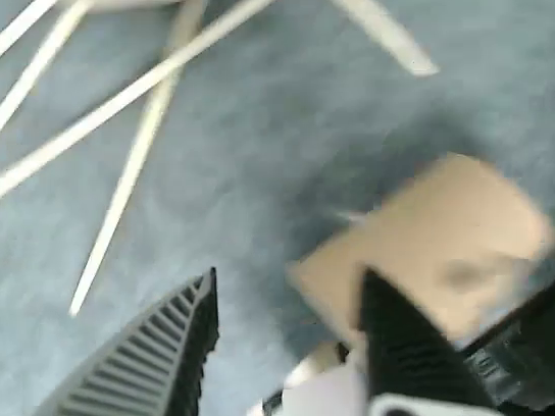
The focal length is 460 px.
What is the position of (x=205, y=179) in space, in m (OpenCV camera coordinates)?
(-0.036, -0.014, 0.231)

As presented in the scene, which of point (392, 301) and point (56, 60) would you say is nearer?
point (392, 301)

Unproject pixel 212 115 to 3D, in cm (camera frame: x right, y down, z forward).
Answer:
(-3.1, -4.4, 22.1)

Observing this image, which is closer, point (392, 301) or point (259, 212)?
point (392, 301)

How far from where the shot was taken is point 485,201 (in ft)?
0.680

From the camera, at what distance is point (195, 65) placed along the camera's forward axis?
21.3 centimetres

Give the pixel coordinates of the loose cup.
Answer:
(432,245)

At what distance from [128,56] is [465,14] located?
0.512 ft

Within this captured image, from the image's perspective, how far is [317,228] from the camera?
242 mm

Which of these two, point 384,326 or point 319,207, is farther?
point 319,207

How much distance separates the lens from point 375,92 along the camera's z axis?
0.732 ft

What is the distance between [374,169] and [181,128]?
99mm

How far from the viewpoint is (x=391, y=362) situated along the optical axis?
0.298ft

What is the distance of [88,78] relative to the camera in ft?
0.712

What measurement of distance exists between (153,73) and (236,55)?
1.56 inches

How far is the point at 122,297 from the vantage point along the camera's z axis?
0.811 ft

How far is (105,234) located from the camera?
0.239 meters
